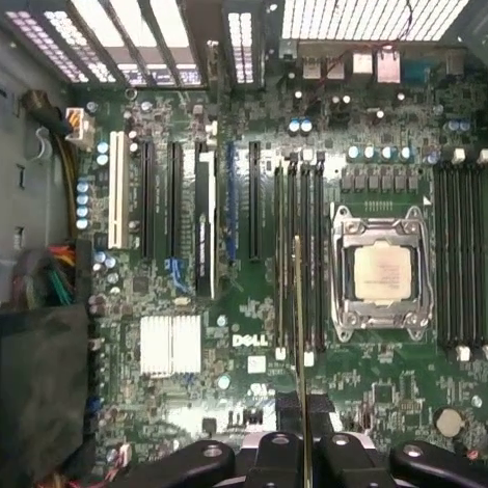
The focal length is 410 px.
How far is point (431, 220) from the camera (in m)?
0.32
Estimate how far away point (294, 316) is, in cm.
30.8
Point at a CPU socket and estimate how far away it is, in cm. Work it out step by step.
Pixel: (380, 260)
Edge pixels: (380, 219), (382, 329)
Size in the image = √((382 − 380)² + (329 − 219)²) = 110 px
True size ≈ 8.4 cm
Distance = focal length × true size / size in the image = 410 × 8.4 / 110 = 31.3 cm
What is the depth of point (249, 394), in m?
0.31
